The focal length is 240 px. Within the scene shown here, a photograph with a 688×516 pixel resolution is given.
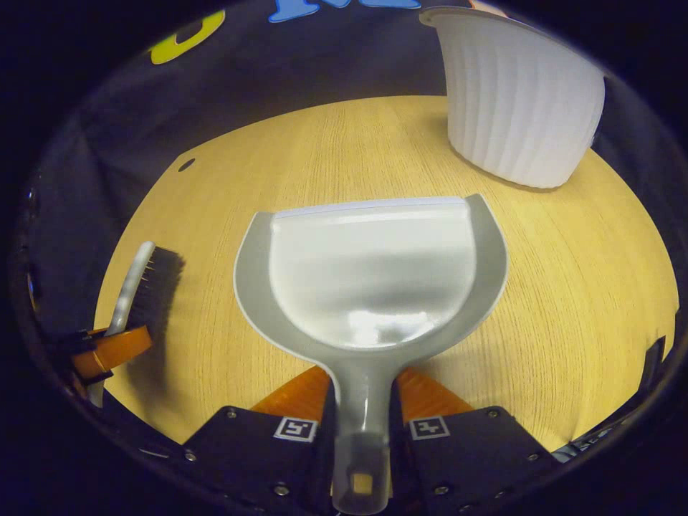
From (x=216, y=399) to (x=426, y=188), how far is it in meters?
0.288

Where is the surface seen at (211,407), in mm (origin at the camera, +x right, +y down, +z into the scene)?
(-115, 139, 128)

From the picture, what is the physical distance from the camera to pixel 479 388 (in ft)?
0.348

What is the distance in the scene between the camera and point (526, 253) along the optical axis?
5.81 inches

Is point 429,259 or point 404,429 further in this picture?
point 429,259

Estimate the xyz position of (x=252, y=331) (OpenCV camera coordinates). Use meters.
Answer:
(-0.072, 0.064, 0.161)

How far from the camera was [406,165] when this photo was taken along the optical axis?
229 mm

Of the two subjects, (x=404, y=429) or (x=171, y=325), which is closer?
(x=404, y=429)

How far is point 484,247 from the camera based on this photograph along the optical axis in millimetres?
143

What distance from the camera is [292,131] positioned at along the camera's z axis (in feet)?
1.096

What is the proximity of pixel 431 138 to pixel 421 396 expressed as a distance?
318 millimetres

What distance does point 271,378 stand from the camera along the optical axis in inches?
5.43

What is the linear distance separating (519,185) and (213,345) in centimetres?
35.3

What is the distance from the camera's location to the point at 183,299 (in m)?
0.190

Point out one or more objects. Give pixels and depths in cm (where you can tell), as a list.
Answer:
- dustpan [372,276]: 16.3 cm
- desk [591,286]
- broom [143,290]
- bin [519,100]

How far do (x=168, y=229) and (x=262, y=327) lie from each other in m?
0.263

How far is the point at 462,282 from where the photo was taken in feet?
0.480
